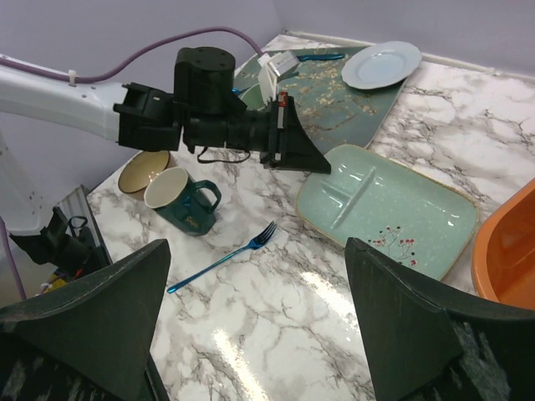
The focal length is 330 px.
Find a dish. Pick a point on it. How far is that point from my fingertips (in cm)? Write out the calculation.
Where the fingertips would meet: at (256, 245), depth: about 14.9 cm
Dish: at (376, 200), depth: about 44.8 cm
Forward = object depth - fingertip depth = 44.8 - 14.9 = 29.9 cm
Right of the fingertips: about 15.2 cm
Down from the fingertips: about -2.2 cm
Straight-line distance = sqrt(forward^2 + right^2 + down^2) = sqrt(29.9^2 + 15.2^2 + (-2.2)^2) = 33.6 cm
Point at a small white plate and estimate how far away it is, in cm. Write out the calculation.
Location: (379, 66)
Edge pixels: (342, 76), (420, 54)
Size in the image = sqrt((420 - 342)^2 + (76 - 54)^2) = 81 px
Actual size: about 14.8 cm
Depth = focal length * actual size / size in the image = 330 * 14.8 / 81 = 60.3 cm
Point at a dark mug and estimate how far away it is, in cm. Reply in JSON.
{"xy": [175, 196], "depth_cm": 50.3}
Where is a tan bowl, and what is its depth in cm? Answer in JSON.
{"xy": [147, 164], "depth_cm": 71.7}
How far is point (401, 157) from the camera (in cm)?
51.6
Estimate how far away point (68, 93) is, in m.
0.378
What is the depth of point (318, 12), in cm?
81.7
